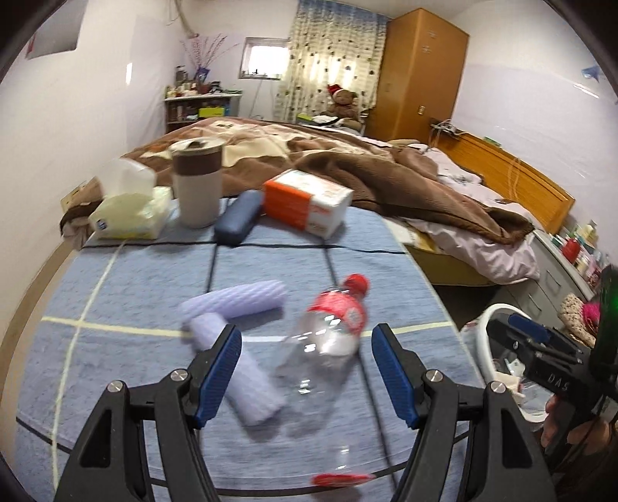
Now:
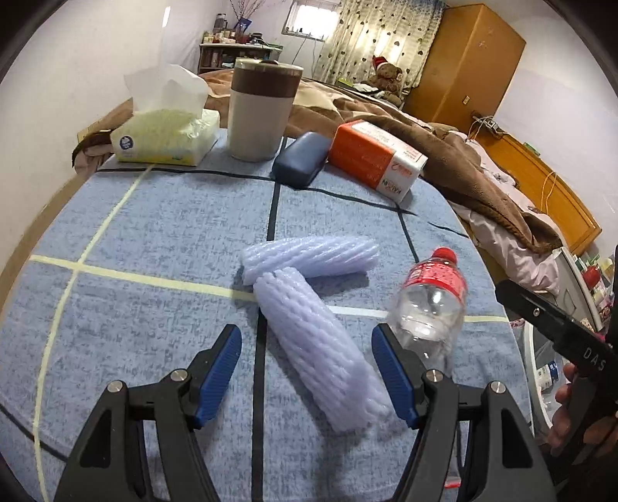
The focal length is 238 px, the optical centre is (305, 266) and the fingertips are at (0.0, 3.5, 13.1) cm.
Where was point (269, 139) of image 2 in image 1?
[210, 207]
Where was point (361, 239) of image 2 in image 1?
[271, 282]
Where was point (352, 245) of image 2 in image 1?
[259, 289]
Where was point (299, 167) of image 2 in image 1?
[232, 228]
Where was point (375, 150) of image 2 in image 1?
[295, 197]
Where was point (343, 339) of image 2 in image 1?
[250, 361]
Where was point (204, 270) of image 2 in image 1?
[163, 319]
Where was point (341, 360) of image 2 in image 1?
[247, 376]
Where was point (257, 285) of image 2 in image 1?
[192, 327]
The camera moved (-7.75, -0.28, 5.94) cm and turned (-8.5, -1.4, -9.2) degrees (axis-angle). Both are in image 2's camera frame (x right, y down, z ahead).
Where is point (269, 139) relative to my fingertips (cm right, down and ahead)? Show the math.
Same point in image 1: (210, 207)
Lens distortion: too large to triangulate
Estimated depth ≈ 26.9 cm
Right of the camera ≈ -4.6 cm
Down from the camera ≈ -16.0 cm
From the fingertips = (right, down, depth) − fingertips = (-4.6, -16.0, 26.9) − (0.0, 3.5, 13.1) = (-4.6, -19.5, 13.8) cm
If I closed now, would that point be between the fingertips? no
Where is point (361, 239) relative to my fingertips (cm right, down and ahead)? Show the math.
Same point in image 1: (271, 282)
Lens distortion: small
Corrected for the turn = (271, 282) rotated by (8.5, 1.4, 9.2) degrees = (278, 242)
Parallax in x = 278 − 361 = -83 px
Pixels from centre = 278 − 305 = -27 px
Depth = (focal length × move right − pixels from centre × move ahead) / parallax = (238 × (-7.75) − (-27) × 5.94) / (-83) = (-1844.5 − (-160.38)) / (-83) = -1684.12 / (-83) = 20.3 cm
Right of the camera = (x − centre x) × depth / focal length = (361 − 305) × 20.3 / 238 = 4.8 cm
Down from the camera = (y − centre y) × depth / focal length = (239 − 266) × 20.3 / 238 = -2.3 cm
From the fingertips = (right, down, depth) − fingertips = (4.8, -2.3, 20.3) − (0.0, 3.5, 13.1) = (4.8, -5.8, 7.2) cm
If I closed now, would that point be between the fingertips? no
